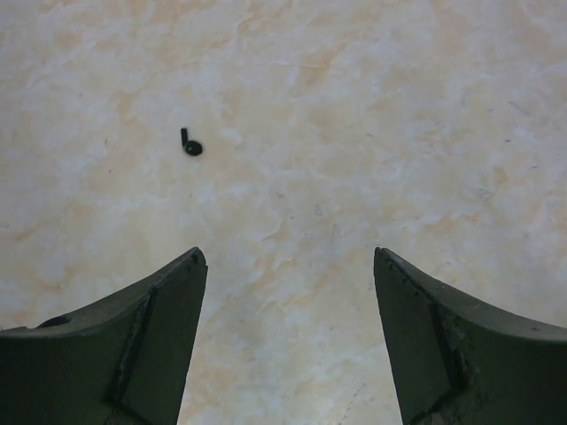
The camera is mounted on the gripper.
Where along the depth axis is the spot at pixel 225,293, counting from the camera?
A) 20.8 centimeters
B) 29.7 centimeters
B) 29.7 centimeters
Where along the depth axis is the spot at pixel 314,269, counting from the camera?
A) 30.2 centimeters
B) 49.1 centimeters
A) 30.2 centimeters
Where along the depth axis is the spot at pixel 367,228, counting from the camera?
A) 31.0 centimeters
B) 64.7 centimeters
A) 31.0 centimeters
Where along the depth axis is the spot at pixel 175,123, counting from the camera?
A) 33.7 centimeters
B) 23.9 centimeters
A) 33.7 centimeters
